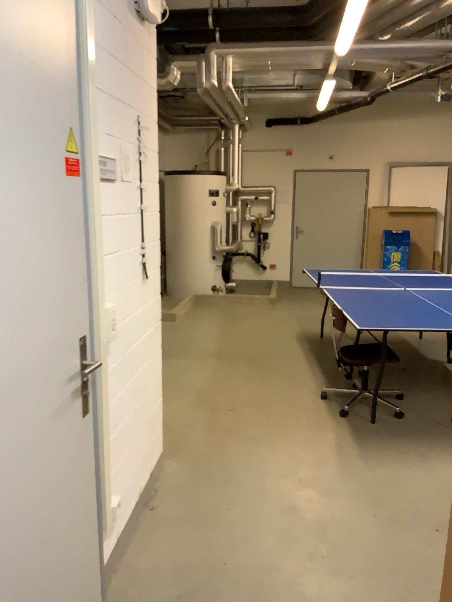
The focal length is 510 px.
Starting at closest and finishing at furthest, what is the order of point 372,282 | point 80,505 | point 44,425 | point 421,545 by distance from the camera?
point 44,425 → point 80,505 → point 421,545 → point 372,282

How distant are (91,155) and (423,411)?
3.06 meters

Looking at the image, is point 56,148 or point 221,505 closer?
point 56,148

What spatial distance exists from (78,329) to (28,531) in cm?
60

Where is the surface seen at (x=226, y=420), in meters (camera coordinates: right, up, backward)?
(0.01, -0.89, -3.57)

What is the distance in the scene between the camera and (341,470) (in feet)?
9.64

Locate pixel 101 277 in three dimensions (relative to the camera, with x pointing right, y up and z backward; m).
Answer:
(-0.45, 0.06, -1.84)

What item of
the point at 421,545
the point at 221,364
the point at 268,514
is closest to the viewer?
the point at 421,545

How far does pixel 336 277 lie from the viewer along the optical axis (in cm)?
460

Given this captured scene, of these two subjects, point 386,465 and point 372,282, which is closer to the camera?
point 386,465

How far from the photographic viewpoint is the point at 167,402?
3.86 metres

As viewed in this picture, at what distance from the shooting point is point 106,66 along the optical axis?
1.86 meters

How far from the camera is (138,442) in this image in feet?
7.65

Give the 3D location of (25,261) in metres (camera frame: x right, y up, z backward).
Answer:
(-0.51, 0.09, -1.30)

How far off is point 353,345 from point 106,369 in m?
2.34

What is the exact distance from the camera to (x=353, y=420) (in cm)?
357

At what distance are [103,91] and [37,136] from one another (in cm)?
60

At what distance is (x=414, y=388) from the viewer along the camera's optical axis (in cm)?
417

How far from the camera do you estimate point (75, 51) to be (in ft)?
5.13

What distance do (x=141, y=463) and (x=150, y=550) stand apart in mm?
374

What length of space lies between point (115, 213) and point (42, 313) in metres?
0.73

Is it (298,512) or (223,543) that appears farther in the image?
(298,512)

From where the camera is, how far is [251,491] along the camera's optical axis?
2713mm
